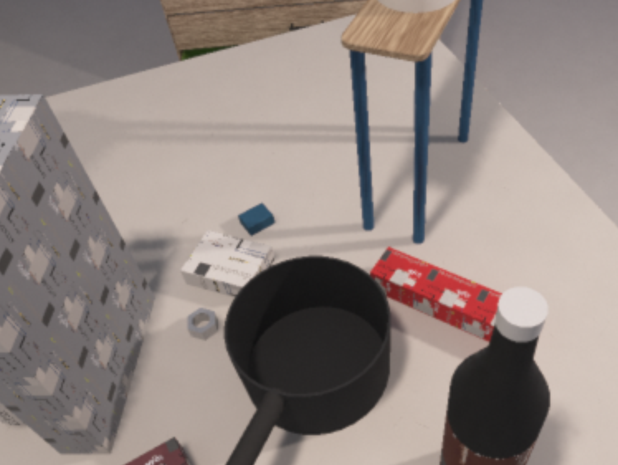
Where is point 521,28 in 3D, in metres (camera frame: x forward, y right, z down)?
(2.485, 0.875, -0.836)

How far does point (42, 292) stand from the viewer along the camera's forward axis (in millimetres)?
545

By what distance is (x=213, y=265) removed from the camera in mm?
770

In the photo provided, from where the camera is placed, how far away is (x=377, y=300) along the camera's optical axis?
25.76 inches

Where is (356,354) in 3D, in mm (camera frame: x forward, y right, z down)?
(688, 54, 140)

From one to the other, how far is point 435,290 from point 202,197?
1.237ft

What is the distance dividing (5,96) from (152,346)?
1.028 feet

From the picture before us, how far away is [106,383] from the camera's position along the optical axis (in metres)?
0.649

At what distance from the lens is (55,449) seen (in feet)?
2.128

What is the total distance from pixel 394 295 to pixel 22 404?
1.313 ft

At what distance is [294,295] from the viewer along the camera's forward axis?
0.717 meters

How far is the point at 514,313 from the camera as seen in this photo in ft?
1.170

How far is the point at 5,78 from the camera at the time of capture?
8.554 ft

